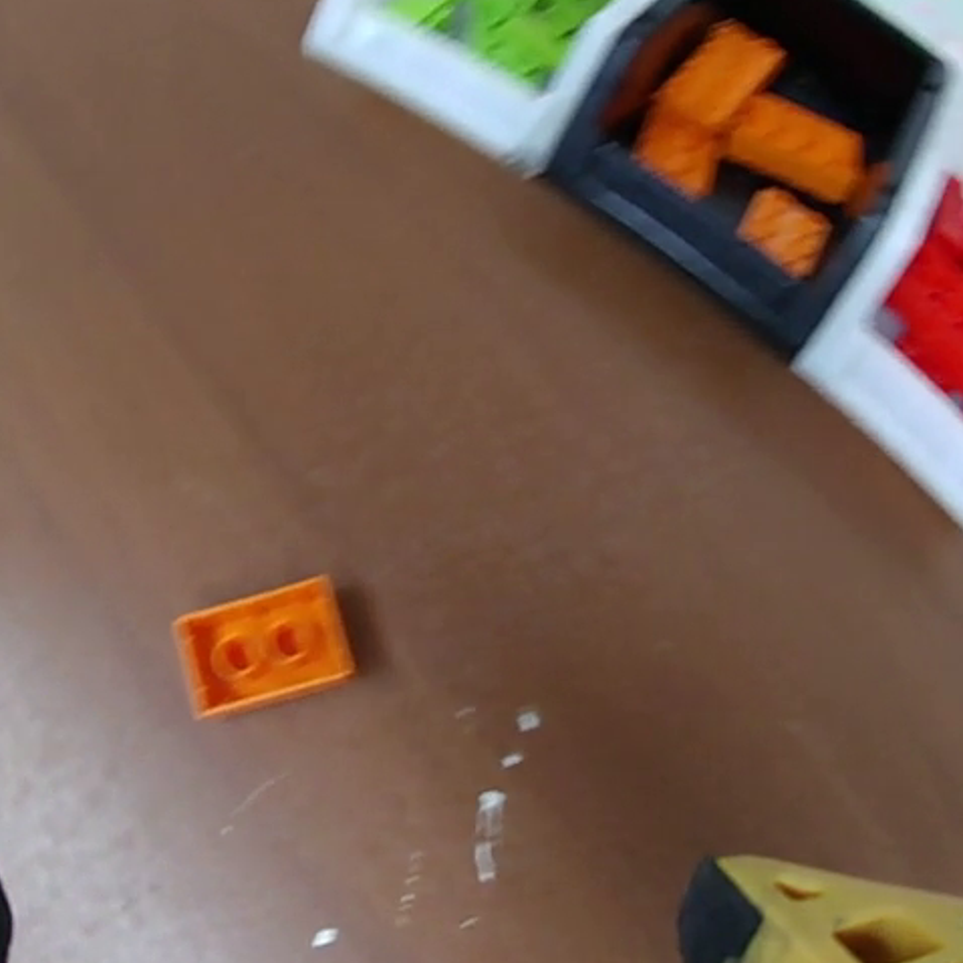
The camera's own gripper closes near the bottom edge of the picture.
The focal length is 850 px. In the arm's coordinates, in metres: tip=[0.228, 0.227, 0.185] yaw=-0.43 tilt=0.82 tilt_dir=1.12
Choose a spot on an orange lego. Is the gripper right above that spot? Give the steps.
Orange lego: at (262, 649)
Spot straight below the gripper: (368, 832)
Error right in the picture ≈ -0.032 m
Error up in the picture ≈ 0.058 m
Picture right, in the arm's axes = (cos(yaw), sin(yaw)) = (cos(-0.43), sin(-0.43)) = (0.909, -0.417)
Picture up, in the arm's axes = (-sin(yaw), cos(yaw)) = (0.417, 0.909)
Move = error right · picture right + error up · picture up = -0.032 · (0.909, -0.417) + 0.058 · (0.417, 0.909) = (-0.005, 0.066) m
New position = tip + move = (0.228, 0.227) + (-0.005, 0.066) = (0.223, 0.293) m
Distance to move = √((-0.005)² + 0.066²) = 0.066 m
Lined up (within 0.02 m)? 0.066 ≥ 0.02, so no
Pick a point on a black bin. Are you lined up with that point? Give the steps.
Black bin: at (857, 71)
Spot straight below the gripper: (368, 832)
Error right in the picture ≈ 0.236 m
Error up in the picture ≈ 0.308 m
Picture right, in the arm's axes = (cos(yaw), sin(yaw)) = (cos(-0.43), sin(-0.43)) = (0.909, -0.417)
Picture up, in the arm's axes = (-sin(yaw), cos(yaw)) = (0.417, 0.909)
Move = error right · picture right + error up · picture up = 0.236 · (0.909, -0.417) + 0.308 · (0.417, 0.909) = (0.343, 0.182) m
New position = tip + move = (0.228, 0.227) + (0.343, 0.182) = (0.571, 0.409) m
Distance to move = √(0.343² + 0.182²) = 0.388 m
Lined up (within 0.02 m)? 0.388 ≥ 0.02, so no
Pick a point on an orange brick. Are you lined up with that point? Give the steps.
Orange brick: at (734, 67)
Spot straight below the gripper: (368, 832)
Error right in the picture ≈ 0.166 m
Error up in the picture ≈ 0.300 m
Picture right, in the arm's axes = (cos(yaw), sin(yaw)) = (cos(-0.43), sin(-0.43)) = (0.909, -0.417)
Picture up, in the arm's axes = (-sin(yaw), cos(yaw)) = (0.417, 0.909)
Move = error right · picture right + error up · picture up = 0.166 · (0.909, -0.417) + 0.300 · (0.417, 0.909) = (0.276, 0.203) m
New position = tip + move = (0.228, 0.227) + (0.276, 0.203) = (0.504, 0.430) m
Distance to move = √(0.276² + 0.203²) = 0.343 m
Lined up (within 0.02 m)? 0.343 ≥ 0.02, so no
